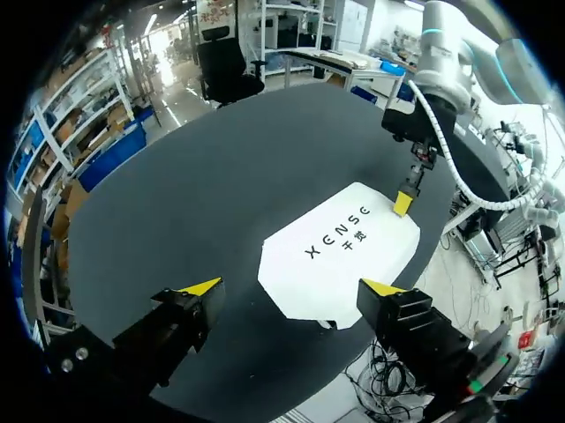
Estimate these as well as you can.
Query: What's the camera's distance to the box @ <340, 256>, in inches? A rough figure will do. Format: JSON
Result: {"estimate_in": 9}
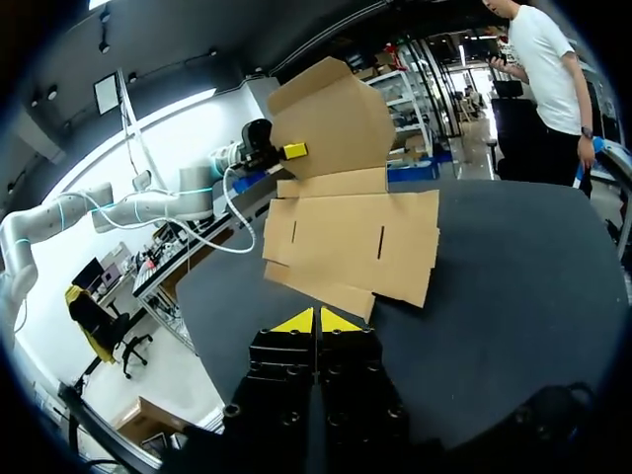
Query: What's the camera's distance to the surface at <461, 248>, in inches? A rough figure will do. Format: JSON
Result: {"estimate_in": 11}
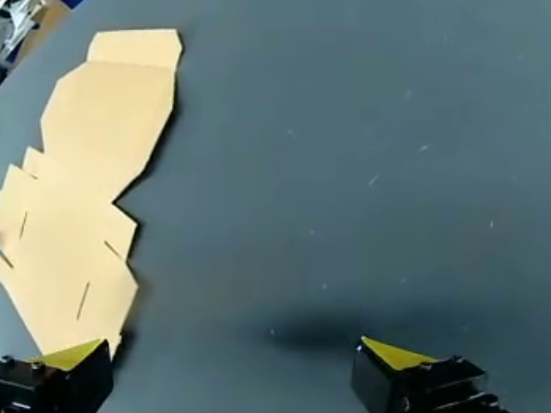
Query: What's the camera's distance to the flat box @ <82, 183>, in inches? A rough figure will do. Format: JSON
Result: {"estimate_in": 12}
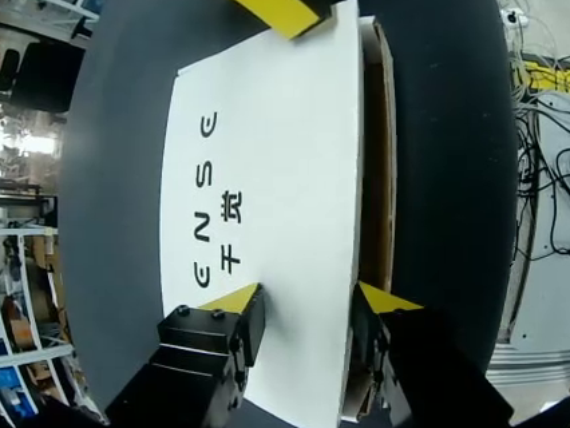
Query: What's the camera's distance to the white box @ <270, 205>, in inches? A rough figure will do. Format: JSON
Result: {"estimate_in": 5}
